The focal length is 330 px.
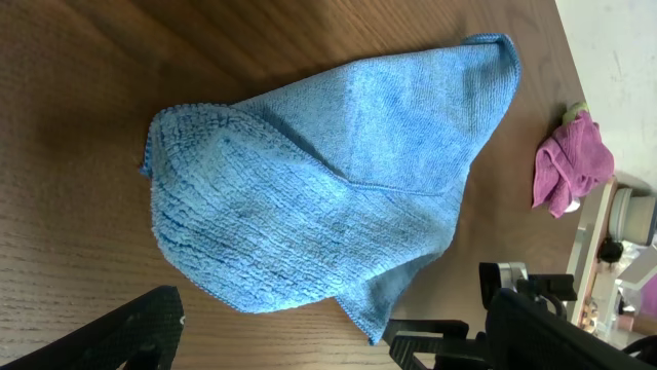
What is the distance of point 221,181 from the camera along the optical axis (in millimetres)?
159

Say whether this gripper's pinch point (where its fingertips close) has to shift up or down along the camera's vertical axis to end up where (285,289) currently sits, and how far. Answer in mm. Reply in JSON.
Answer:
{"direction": "down", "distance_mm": 25}

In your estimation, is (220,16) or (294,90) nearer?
(220,16)

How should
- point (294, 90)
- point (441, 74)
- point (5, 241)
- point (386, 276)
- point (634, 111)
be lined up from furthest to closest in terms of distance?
1. point (634, 111)
2. point (386, 276)
3. point (441, 74)
4. point (294, 90)
5. point (5, 241)

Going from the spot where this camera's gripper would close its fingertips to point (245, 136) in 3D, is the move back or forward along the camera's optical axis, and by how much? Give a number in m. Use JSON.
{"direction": "forward", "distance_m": 0.063}

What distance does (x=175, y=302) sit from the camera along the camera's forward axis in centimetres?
9.3

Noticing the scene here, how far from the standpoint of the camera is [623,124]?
0.79m

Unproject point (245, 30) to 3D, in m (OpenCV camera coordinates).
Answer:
(-0.044, -0.081, 0.172)

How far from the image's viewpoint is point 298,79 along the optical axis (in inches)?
7.86

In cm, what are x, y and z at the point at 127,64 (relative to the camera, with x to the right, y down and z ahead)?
(-8.6, -5.1, 14.0)

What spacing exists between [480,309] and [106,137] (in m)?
0.50

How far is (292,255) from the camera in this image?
0.20 m

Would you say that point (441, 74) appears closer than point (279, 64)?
No

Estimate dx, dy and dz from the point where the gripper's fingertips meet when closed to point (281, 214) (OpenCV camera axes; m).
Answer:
(-0.028, -0.017, 0.101)

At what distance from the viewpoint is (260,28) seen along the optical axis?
0.18 meters

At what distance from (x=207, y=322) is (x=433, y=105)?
213 mm

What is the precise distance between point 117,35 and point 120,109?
0.03 meters

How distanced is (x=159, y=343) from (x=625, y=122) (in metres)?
1.02

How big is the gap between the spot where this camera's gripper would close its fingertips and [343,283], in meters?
0.12

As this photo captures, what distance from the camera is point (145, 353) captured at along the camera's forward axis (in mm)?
81

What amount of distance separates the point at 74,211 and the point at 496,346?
0.16 metres

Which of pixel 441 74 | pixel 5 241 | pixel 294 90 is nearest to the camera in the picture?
pixel 5 241

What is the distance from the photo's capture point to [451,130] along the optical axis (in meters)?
0.26

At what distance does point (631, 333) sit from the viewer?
147.8cm

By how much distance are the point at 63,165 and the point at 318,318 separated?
0.18 m

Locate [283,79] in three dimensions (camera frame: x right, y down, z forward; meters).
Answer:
(-0.027, -0.061, 0.193)

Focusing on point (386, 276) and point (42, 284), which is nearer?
point (42, 284)
